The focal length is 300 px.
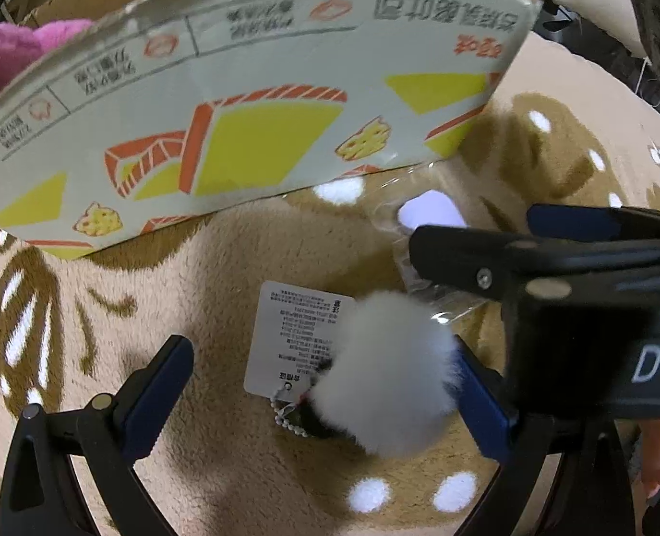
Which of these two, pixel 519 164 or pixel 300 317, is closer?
pixel 300 317

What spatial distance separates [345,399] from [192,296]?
84 mm

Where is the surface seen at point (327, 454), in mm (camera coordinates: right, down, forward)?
(0, 81, 110)

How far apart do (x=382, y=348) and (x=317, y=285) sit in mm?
51

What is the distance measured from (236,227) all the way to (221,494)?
0.128 metres

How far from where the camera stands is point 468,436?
0.114 meters

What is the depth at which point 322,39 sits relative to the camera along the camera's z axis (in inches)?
2.28

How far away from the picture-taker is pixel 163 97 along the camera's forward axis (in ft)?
0.191

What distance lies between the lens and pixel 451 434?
11.4cm

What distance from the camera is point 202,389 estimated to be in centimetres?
11.3

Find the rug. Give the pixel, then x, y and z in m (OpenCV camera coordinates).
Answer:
(223, 267), at (-0.047, 0.000, 0.127)

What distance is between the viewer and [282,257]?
12.9 cm

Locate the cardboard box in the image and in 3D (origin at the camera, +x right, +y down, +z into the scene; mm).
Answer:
[223,99], at (-29, -46, 68)

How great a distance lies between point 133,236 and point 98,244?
20 mm

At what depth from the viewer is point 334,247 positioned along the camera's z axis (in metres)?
0.132

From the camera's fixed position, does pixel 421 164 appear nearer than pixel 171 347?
No

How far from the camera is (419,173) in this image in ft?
0.471

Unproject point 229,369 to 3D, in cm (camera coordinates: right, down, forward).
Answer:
(-4.2, 4.4, 11.6)

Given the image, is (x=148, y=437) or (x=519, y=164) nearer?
(x=148, y=437)
